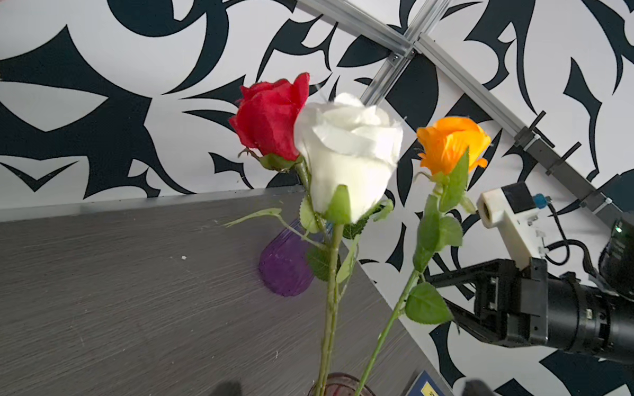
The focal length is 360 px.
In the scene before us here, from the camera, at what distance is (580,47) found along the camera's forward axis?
1.967ft

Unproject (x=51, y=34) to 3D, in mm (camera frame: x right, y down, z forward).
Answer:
(-291, -170, 424)

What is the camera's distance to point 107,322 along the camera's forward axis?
47.9 cm

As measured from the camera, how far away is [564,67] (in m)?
0.616

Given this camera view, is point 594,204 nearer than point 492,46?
Yes

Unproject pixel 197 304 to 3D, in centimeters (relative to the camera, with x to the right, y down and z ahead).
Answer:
(-17.9, 15.3, 56.2)

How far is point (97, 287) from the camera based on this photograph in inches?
19.76

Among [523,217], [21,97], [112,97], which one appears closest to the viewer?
[523,217]

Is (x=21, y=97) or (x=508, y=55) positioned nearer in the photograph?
(x=21, y=97)

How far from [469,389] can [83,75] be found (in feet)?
1.772

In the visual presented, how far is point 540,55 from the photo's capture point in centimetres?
64.0

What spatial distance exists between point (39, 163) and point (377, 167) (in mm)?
512

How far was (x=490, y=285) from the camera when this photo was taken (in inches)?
12.16

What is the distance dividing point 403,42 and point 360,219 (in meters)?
0.633

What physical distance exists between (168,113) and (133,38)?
12.6 cm

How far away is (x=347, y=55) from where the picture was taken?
734 mm

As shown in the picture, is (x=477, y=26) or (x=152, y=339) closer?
(x=152, y=339)

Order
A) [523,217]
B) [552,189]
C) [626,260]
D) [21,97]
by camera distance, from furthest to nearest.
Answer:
[552,189], [21,97], [523,217], [626,260]

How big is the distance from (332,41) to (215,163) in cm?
32.0

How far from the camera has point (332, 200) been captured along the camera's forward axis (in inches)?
8.67

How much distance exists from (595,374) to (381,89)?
69.8cm

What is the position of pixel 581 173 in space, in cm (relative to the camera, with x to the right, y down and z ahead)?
(48.7, -4.2, 60.9)

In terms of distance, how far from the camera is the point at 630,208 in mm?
568
